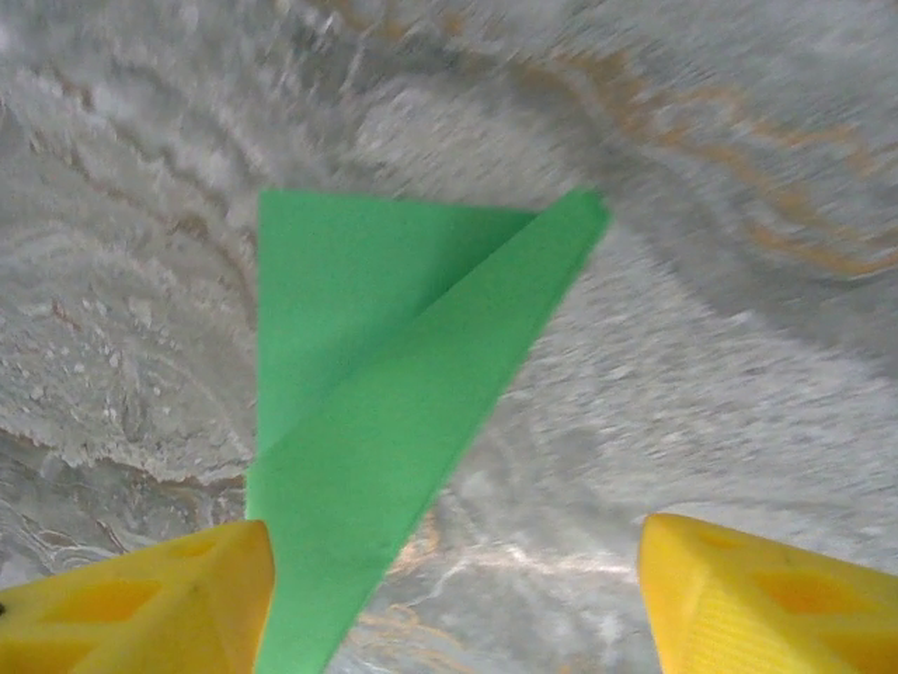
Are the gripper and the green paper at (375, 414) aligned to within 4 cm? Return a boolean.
True
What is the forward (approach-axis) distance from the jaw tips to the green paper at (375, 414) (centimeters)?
5.4 cm.
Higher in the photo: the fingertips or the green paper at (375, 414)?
The green paper at (375, 414).
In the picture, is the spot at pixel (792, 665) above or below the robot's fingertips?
Below.
